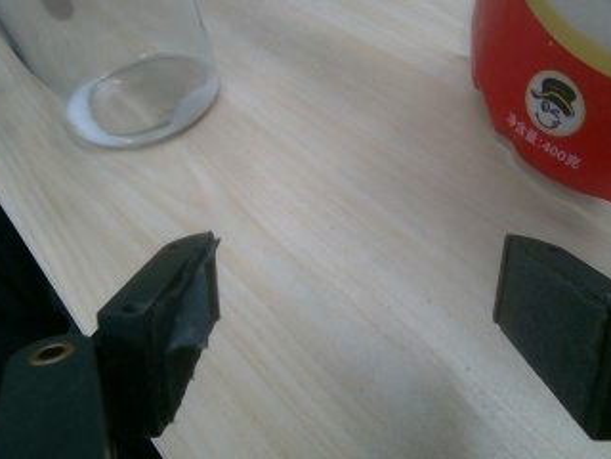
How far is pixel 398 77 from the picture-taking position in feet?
0.681

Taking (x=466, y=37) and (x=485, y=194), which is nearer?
(x=485, y=194)

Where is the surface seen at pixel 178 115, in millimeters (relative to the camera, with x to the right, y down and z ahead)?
(-58, -52, 191)

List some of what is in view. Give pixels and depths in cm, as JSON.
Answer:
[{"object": "pouch", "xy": [602, 106], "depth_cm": 12.0}]

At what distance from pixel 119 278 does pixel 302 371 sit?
0.264 ft

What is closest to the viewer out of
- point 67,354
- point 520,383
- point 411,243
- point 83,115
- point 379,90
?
point 67,354

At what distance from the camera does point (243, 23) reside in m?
0.247

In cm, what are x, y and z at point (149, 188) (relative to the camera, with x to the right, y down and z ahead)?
(-6.9, -1.8, 18.4)

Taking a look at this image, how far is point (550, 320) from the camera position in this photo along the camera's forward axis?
8.0cm

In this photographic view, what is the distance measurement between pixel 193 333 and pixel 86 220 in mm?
126

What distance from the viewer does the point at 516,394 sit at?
4.95 inches

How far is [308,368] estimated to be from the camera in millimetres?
136

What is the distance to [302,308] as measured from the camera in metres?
0.147

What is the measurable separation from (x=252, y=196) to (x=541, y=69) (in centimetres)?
11.5

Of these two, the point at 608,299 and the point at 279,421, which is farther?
the point at 279,421

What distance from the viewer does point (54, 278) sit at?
165 millimetres

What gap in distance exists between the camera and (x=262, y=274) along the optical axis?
156 mm

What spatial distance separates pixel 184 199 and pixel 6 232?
8.69 inches
